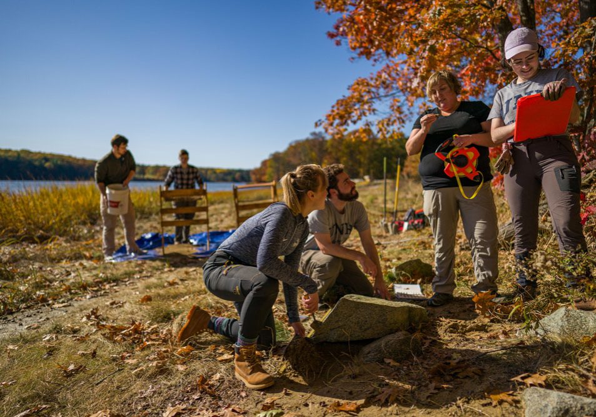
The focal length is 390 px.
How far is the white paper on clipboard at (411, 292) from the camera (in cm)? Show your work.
Edge pixels: (394, 295), (424, 295)
Physical span: about 28.0 cm
Span in the image = 424 - 394 = 30 px
Distance from the camera = focal length * physical span / span in the image = 390 * 28.0 / 30 = 364.0 cm
